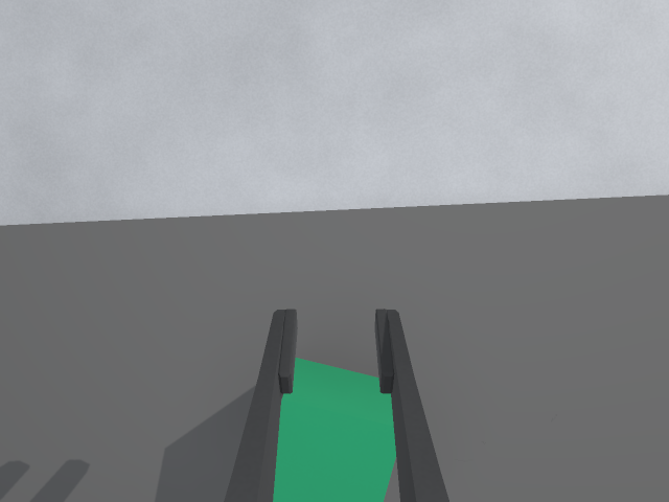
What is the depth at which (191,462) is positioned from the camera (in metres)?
0.186

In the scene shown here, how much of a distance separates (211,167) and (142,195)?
0.026 m

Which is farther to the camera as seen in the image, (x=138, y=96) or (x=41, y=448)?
(x=41, y=448)

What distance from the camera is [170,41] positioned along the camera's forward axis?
0.162 metres

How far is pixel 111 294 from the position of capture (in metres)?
0.176

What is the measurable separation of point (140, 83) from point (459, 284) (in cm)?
12.5

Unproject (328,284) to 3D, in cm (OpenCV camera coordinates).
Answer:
(-0.2, 1.2, 17.2)

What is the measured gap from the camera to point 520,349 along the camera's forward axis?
172mm

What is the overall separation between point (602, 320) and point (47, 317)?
19.3 centimetres

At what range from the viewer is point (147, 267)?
0.570 feet

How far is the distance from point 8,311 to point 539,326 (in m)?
0.186

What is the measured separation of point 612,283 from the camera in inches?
6.58

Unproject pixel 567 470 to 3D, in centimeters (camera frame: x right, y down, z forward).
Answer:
(8.3, 7.8, 17.9)

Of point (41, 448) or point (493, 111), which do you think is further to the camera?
point (41, 448)

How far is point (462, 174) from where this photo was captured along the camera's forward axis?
0.541ft

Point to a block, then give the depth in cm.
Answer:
(333, 437), 14.7 cm

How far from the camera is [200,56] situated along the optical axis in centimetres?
16.3
